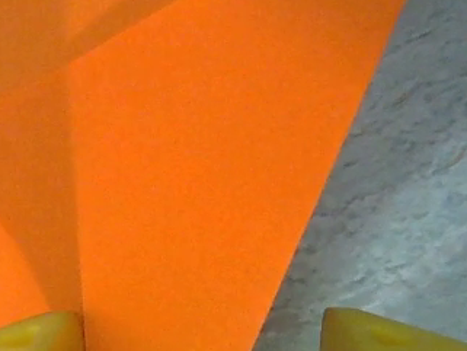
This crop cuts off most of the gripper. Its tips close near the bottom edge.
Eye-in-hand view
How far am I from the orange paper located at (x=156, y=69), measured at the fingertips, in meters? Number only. 0.045
